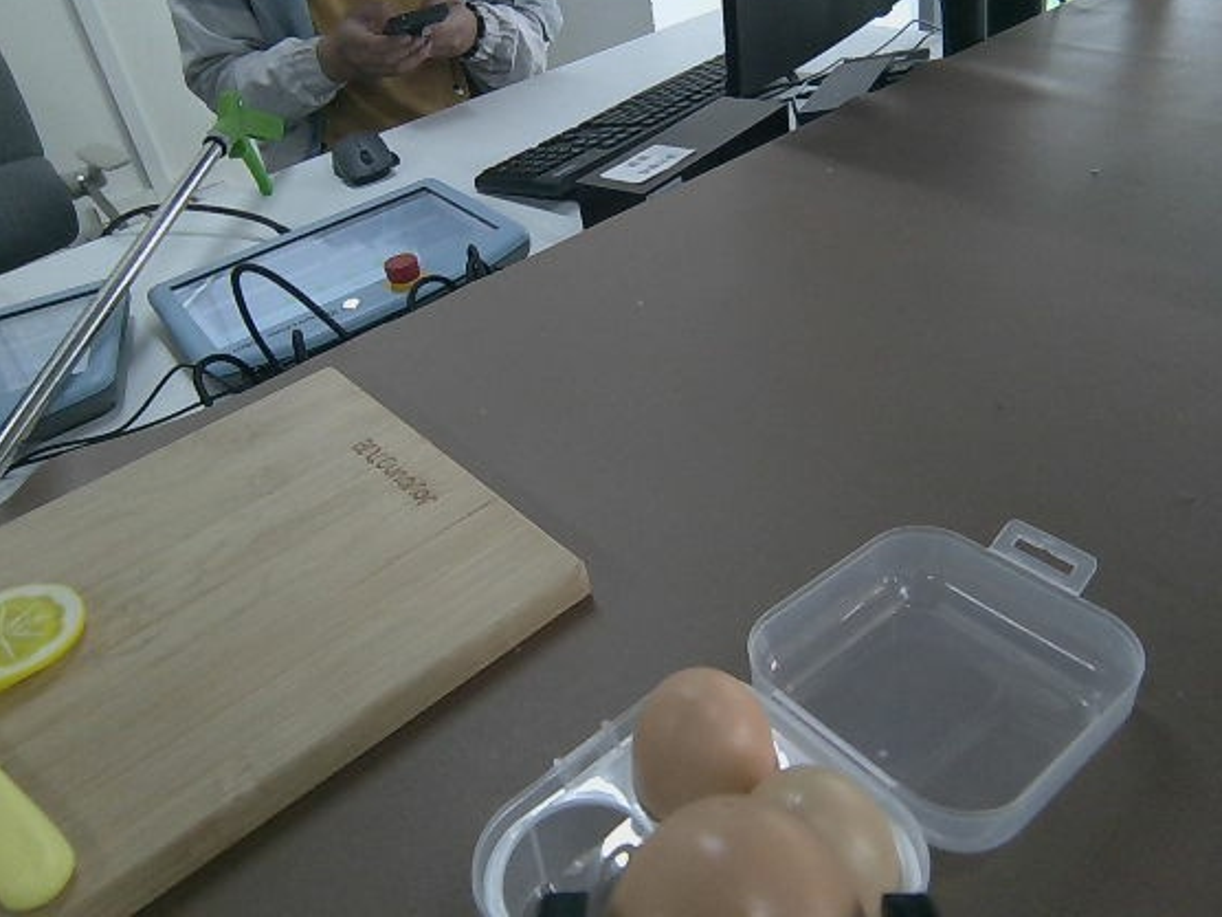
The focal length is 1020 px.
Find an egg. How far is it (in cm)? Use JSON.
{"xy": [700, 746], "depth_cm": 26.1}
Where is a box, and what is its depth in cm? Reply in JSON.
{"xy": [943, 669], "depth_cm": 35.9}
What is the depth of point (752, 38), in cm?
81.0
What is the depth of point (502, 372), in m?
0.59
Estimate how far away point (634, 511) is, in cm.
46.4
